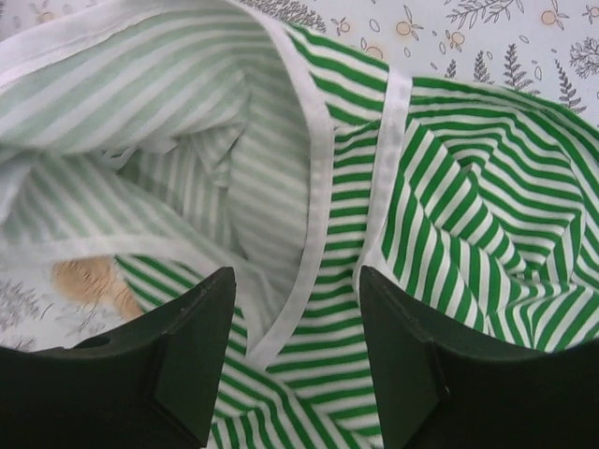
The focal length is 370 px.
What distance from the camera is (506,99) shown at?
0.204 metres

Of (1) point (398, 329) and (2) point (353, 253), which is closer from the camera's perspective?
(1) point (398, 329)

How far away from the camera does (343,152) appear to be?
0.600ft

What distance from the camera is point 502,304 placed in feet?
0.606

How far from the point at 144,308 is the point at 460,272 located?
0.188 metres

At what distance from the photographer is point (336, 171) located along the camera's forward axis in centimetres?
18.6

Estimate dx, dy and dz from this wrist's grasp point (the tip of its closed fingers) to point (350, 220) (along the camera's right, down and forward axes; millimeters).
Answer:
(27, -23, 40)

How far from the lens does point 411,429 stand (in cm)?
8.4

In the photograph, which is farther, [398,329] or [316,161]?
[316,161]

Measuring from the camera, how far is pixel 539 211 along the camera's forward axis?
214 mm

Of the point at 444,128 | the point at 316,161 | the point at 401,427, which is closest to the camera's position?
the point at 401,427

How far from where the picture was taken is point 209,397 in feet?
0.367

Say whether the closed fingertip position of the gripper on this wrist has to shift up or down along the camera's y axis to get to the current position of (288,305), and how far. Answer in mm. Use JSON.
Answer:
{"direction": "down", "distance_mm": 24}

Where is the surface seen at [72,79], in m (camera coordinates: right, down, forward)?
(-0.088, -0.057, 0.140)

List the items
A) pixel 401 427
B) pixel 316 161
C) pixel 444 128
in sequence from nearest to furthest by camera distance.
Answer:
pixel 401 427 → pixel 316 161 → pixel 444 128

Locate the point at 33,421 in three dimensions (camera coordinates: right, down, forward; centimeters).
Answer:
(-3.2, 2.3, 4.4)

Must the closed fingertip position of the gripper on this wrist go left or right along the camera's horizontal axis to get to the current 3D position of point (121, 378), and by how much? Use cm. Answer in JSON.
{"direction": "left", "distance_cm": 2.7}

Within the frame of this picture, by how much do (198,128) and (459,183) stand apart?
13.2cm

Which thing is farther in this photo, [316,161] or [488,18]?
[488,18]

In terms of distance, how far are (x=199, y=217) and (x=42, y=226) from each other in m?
0.080

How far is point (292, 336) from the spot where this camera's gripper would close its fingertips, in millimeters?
68

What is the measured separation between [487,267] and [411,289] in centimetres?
4.0

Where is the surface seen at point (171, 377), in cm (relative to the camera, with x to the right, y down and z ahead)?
(-2.8, 3.3, 8.0)

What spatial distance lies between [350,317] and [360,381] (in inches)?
1.36

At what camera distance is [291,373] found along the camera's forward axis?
0.664 ft

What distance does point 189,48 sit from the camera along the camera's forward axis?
0.160 metres

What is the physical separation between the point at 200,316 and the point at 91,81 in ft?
0.352
